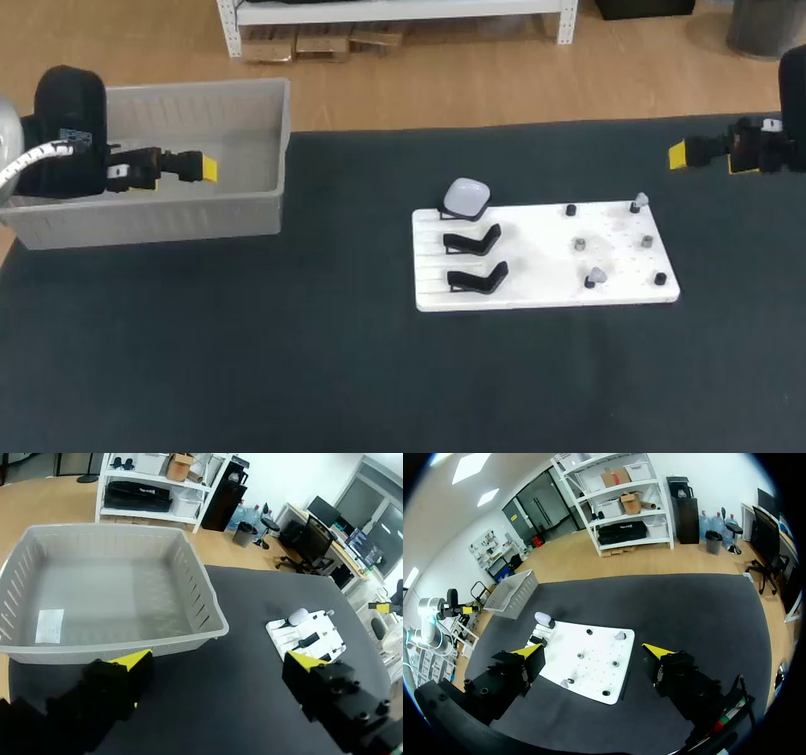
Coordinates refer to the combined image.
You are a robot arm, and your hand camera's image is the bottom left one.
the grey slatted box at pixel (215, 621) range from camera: 25.4 centimetres
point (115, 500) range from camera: 144.5 centimetres
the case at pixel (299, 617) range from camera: 35.7 centimetres
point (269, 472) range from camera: 188.3 centimetres
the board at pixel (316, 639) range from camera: 34.9 centimetres
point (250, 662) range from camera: 30.2 centimetres
